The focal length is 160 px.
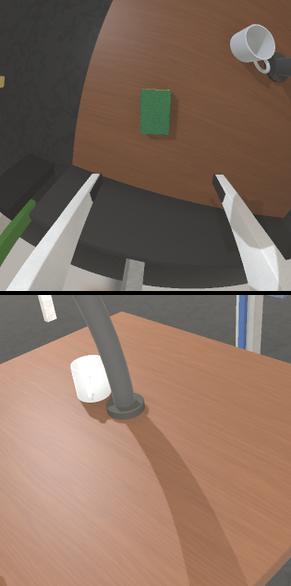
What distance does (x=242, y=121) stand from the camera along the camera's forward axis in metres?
0.381

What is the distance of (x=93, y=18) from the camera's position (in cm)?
103.6

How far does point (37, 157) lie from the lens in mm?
1629

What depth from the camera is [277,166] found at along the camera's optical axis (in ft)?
1.377

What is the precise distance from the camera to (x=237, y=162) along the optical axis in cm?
43.1

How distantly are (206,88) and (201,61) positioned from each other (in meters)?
0.070

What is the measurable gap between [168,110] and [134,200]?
0.283 meters

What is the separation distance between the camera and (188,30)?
30.9 cm

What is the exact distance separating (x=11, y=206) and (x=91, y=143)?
48.29 inches

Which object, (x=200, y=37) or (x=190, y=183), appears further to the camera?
(x=190, y=183)

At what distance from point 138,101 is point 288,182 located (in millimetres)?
653

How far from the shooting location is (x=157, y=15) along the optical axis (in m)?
0.301

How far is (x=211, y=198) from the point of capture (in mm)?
490

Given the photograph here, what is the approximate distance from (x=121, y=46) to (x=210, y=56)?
0.735 ft

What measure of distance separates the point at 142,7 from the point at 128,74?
0.619 ft

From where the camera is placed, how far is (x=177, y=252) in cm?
32.5

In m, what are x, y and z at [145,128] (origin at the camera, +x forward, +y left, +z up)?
(0.383, 0.000, 0.040)

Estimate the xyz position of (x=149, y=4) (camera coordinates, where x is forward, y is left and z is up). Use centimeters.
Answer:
(29.0, -0.2, 35.7)

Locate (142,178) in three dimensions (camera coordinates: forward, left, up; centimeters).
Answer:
(48.3, 0.9, -10.3)
